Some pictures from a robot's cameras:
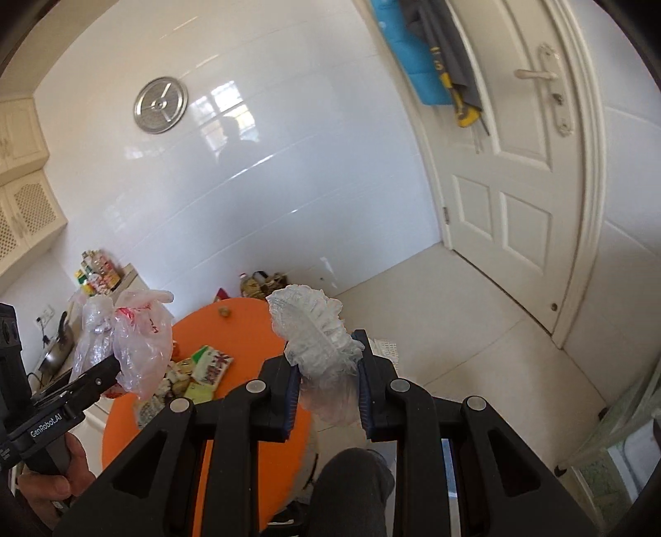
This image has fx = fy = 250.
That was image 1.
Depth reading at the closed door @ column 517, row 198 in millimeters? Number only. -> 622
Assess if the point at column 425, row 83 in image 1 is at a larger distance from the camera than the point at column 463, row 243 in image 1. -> no
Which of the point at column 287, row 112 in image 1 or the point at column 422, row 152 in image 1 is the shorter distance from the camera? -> point at column 287, row 112 in image 1
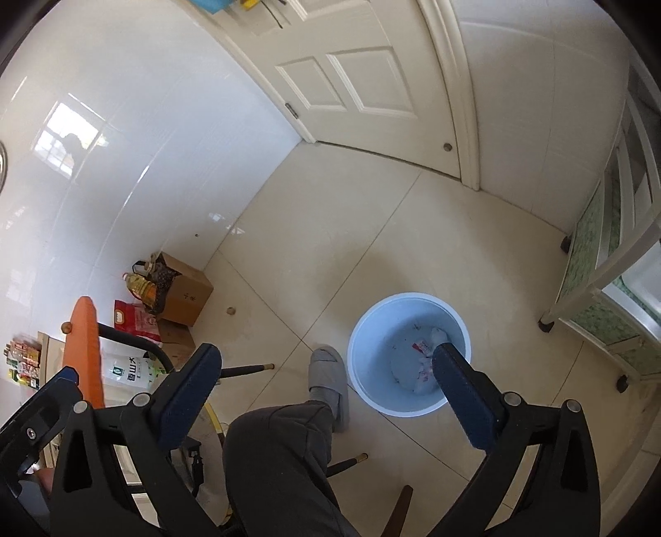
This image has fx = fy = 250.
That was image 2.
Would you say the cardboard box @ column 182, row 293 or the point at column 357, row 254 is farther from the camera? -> cardboard box @ column 182, row 293
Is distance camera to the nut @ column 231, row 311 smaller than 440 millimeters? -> no
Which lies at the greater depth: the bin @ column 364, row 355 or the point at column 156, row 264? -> point at column 156, row 264
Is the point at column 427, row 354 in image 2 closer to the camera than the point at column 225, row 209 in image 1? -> yes
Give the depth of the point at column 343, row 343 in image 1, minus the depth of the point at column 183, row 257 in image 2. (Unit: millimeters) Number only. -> -986
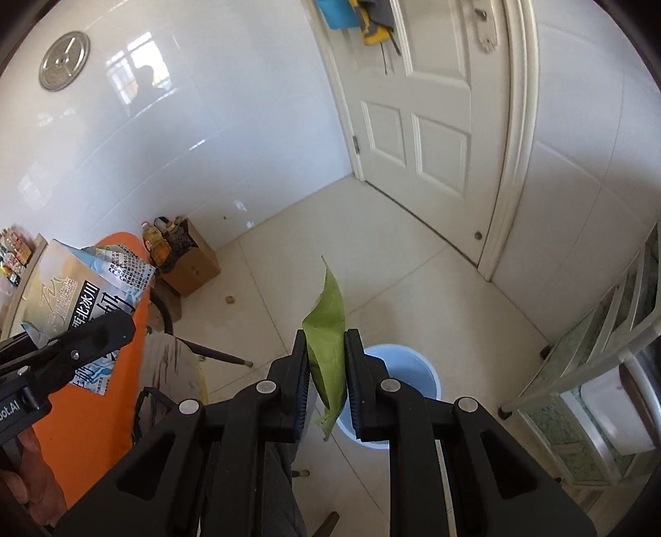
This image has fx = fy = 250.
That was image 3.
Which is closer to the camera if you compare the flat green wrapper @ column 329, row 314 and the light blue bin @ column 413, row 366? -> flat green wrapper
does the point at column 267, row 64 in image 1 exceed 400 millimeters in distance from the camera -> yes
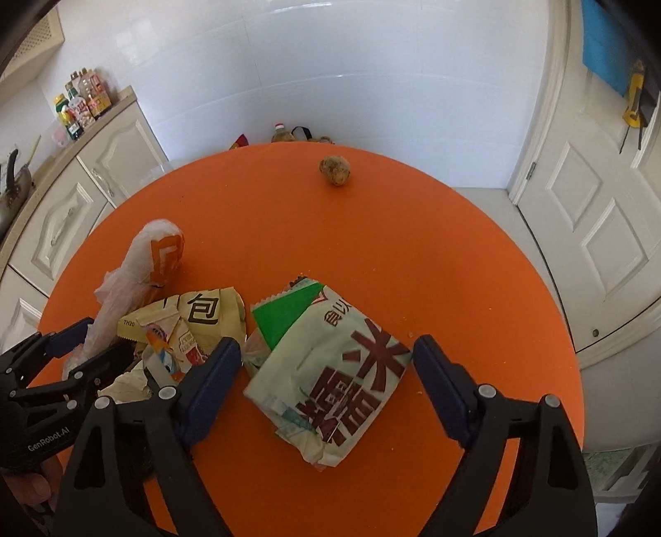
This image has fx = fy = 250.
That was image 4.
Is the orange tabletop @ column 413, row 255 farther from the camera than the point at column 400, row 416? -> yes
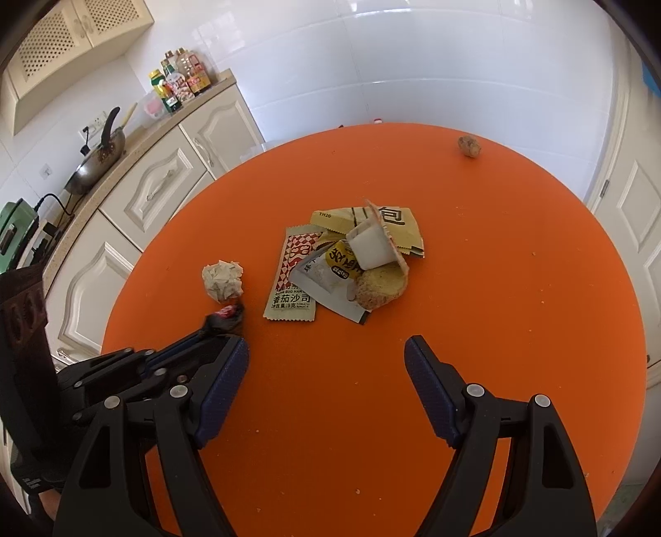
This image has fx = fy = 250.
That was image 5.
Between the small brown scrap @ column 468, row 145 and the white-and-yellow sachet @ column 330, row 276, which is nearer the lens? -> white-and-yellow sachet
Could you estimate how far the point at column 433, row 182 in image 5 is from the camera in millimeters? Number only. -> 186
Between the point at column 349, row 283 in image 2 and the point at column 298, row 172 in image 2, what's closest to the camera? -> point at column 349, row 283 in image 2
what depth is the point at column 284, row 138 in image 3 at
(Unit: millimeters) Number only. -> 1032
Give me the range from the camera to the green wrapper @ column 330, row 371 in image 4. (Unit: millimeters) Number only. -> 96
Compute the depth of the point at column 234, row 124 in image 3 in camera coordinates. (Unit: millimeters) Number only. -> 888
